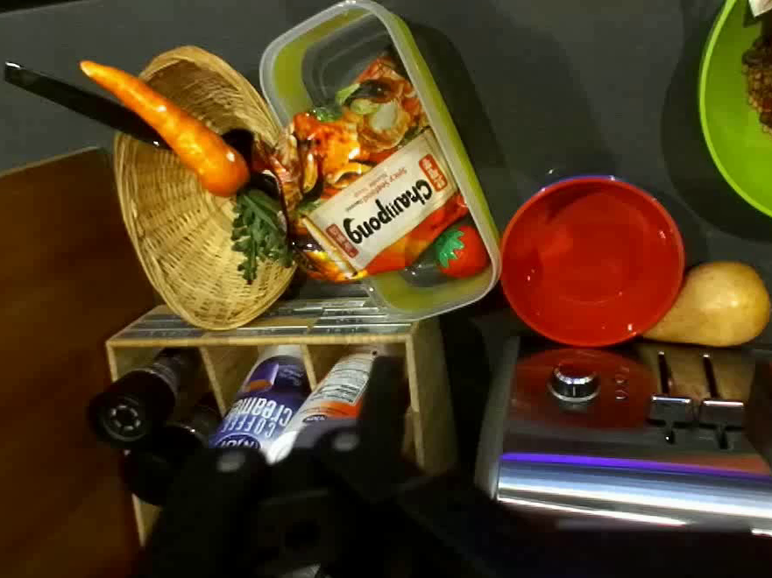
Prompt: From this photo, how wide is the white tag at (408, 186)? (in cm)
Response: 5.3

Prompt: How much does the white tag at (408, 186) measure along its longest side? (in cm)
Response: 11.1

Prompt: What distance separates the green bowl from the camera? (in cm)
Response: 45.6

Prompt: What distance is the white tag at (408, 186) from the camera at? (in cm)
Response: 48.8

